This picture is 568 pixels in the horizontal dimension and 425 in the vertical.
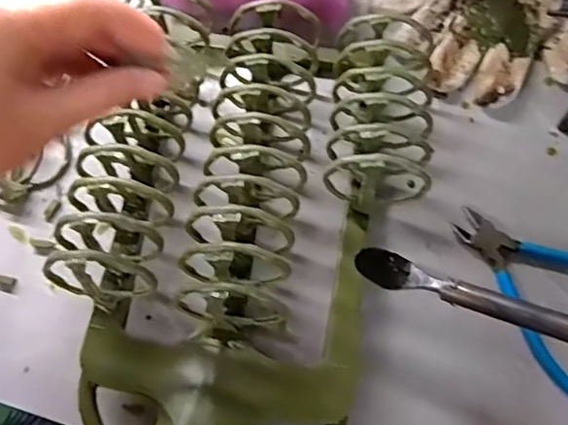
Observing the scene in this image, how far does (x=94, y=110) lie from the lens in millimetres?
265

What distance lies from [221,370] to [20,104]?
20.1cm

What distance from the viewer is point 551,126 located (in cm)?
47.1

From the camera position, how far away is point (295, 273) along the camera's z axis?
0.435 m

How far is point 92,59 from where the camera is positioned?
0.927 feet

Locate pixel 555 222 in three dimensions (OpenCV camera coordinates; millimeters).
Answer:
(206, 7, 453)

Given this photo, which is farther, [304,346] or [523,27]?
[523,27]

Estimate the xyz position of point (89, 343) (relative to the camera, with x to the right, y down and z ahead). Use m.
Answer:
(-0.126, 0.084, 0.367)

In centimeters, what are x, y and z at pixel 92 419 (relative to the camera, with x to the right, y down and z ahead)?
(-12.0, 13.0, 35.7)

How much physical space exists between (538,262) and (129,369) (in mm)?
302

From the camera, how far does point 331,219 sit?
44.0 cm

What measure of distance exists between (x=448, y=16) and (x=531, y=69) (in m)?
0.081

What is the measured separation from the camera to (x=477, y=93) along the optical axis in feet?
1.544

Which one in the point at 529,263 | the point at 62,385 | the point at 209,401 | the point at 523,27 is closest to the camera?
the point at 209,401

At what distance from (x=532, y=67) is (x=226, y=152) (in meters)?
0.280

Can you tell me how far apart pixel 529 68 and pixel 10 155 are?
0.404 metres

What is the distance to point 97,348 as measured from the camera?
0.365 m

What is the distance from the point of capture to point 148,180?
0.416 meters

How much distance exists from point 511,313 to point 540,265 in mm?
126

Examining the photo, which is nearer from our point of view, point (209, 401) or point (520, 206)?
point (209, 401)

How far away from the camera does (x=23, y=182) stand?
1.398ft

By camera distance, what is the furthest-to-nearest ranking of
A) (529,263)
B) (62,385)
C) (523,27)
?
(523,27) > (529,263) > (62,385)

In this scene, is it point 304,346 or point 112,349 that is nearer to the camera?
point 112,349
